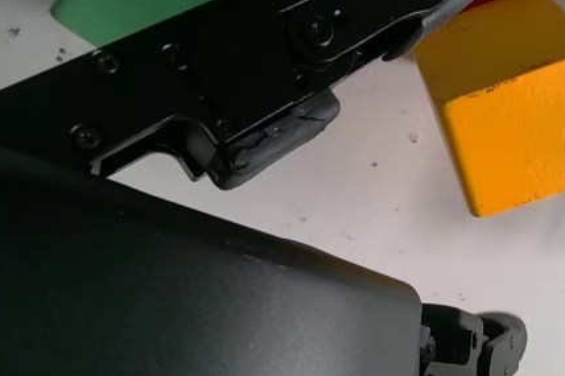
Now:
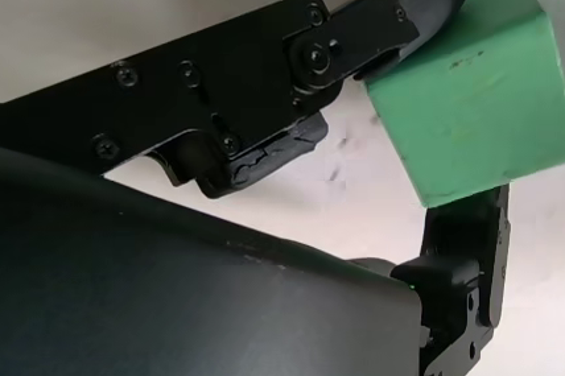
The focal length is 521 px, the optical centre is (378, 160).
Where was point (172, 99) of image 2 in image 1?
on the gripper
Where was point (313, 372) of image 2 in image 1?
moved
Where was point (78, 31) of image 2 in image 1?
out of view
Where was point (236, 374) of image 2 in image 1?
on the gripper
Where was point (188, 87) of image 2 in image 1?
on the gripper
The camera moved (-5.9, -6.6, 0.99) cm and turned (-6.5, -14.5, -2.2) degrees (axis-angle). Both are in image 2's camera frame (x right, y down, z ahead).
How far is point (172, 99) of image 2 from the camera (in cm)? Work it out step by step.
In image 1: it moves with the camera, so can't triangulate
Depth: about 8.1 cm
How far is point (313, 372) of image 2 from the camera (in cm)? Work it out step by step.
In image 1: it moved, so can't triangulate
Depth: about 7.4 cm
